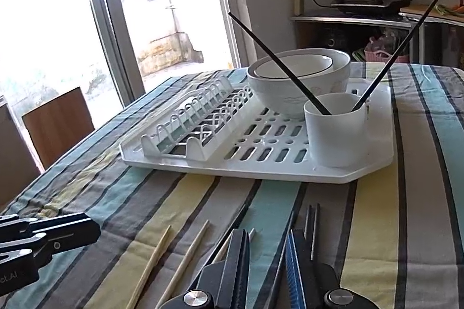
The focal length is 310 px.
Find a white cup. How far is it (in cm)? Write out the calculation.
Location: (339, 135)
Opposite edges: (308, 134), (366, 126)
Apparent size = √((366 - 308)² + (134 - 126)²) = 59 px
Real size ≈ 6.2 cm
Depth = focal length × real size / apparent size = 310 × 6.2 / 59 = 32.6 cm
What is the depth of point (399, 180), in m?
0.304
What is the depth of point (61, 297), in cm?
23.0
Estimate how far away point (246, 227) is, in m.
0.286
